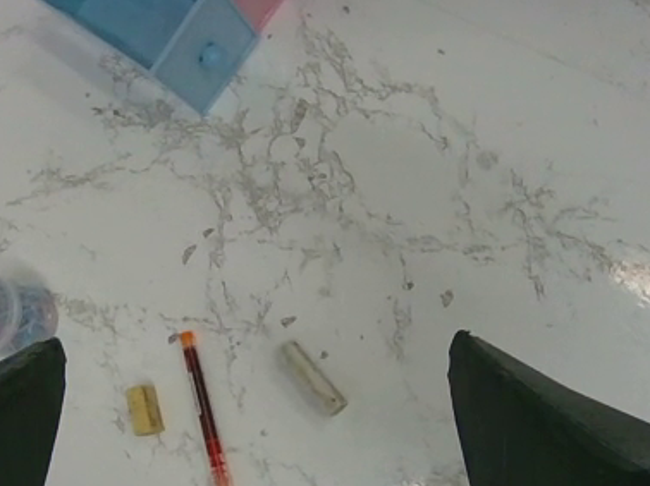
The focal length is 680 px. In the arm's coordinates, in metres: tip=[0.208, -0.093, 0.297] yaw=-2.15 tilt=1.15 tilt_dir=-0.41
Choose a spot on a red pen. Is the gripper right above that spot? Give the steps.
Red pen: at (222, 481)
Going straight down, the gripper lands at: (426, 406)
Error right in the image ≈ -0.133 m
Error up in the image ≈ -0.045 m
Image right, in the arm's axes = (cos(yaw), sin(yaw)) = (cos(-2.15), sin(-2.15)) = (-0.547, -0.837)
Image up, in the arm's axes = (-sin(yaw), cos(yaw)) = (0.837, -0.547)
Move = error right * image right + error up * image up = -0.133 * (-0.547, -0.837) + (-0.045) * (0.837, -0.547) = (0.035, 0.136) m
Goal = tip + move = (0.208, -0.093) + (0.035, 0.136) = (0.243, 0.043) m
Distance to move = sqrt(0.035^2 + 0.136^2) = 0.140 m
Lined up (within 0.02 m)? 0.140 >= 0.02, so no
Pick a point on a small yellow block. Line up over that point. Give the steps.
Small yellow block: at (145, 414)
Going straight down, the gripper lands at: (426, 406)
Error right in the image ≈ -0.183 m
Error up in the image ≈ -0.003 m
Image right, in the arm's axes = (cos(yaw), sin(yaw)) = (cos(-2.15), sin(-2.15)) = (-0.547, -0.837)
Image up, in the arm's axes = (-sin(yaw), cos(yaw)) = (0.837, -0.547)
Move = error right * image right + error up * image up = -0.183 * (-0.547, -0.837) + (-0.003) * (0.837, -0.547) = (0.098, 0.155) m
Goal = tip + move = (0.208, -0.093) + (0.098, 0.155) = (0.306, 0.062) m
Distance to move = sqrt(0.098^2 + 0.155^2) = 0.183 m
Already lined up (within 0.02 m)? 0.183 >= 0.02, so no
